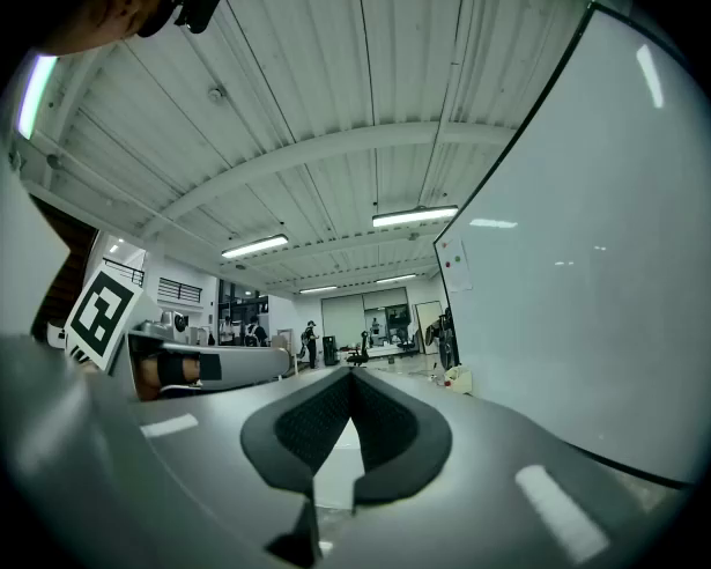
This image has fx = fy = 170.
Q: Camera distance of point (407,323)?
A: approx. 16 feet
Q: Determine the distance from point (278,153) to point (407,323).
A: approx. 15 feet
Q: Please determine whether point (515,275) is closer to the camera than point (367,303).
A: yes
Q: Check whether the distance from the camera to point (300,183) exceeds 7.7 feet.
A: no
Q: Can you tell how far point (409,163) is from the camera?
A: approx. 6 feet
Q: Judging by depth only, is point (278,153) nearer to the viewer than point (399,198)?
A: yes
